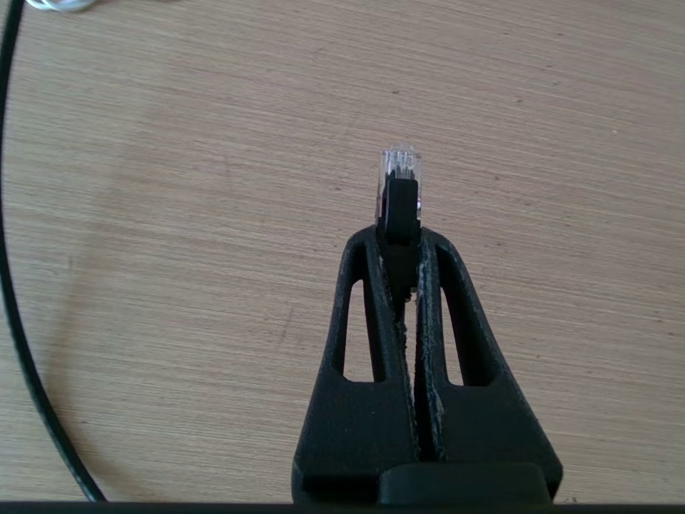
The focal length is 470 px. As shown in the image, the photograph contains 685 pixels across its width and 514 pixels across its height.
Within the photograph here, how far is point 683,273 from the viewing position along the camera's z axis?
9.73 inches

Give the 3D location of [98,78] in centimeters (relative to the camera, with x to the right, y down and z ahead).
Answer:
(-12.9, -9.4, 25.0)

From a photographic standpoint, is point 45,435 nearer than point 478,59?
Yes

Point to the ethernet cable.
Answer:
[399,187]

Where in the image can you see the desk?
[579, 178]

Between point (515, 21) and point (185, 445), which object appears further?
point (515, 21)

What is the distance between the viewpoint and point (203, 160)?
0.796ft

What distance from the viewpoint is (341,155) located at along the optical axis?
0.816 feet

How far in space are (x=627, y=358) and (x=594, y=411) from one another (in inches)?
1.33

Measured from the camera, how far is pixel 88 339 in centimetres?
21.9

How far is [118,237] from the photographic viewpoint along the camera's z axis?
23.0 centimetres

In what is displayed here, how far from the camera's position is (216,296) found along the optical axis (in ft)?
0.745

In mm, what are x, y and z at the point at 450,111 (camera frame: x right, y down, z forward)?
(61, -82, 260)

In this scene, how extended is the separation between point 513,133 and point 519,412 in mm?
217

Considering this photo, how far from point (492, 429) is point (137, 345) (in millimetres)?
189

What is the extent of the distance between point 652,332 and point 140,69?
0.308 metres

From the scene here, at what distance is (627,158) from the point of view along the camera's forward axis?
0.855 ft

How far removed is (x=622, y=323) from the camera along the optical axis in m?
0.238
